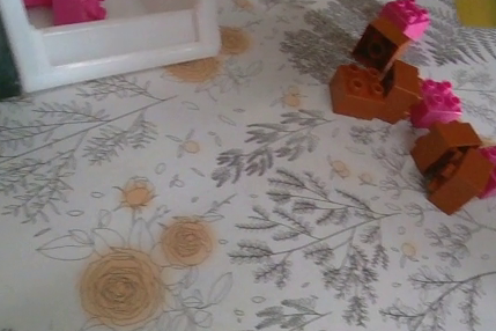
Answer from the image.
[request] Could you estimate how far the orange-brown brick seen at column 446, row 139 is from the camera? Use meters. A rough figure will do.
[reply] Somewhere near 0.30m.
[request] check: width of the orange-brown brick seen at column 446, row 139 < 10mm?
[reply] nope
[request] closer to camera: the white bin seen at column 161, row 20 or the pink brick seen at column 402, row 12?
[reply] The white bin is the nearer one.
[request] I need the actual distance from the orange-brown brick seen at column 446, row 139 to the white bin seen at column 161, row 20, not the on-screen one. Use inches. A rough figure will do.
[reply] roughly 8in
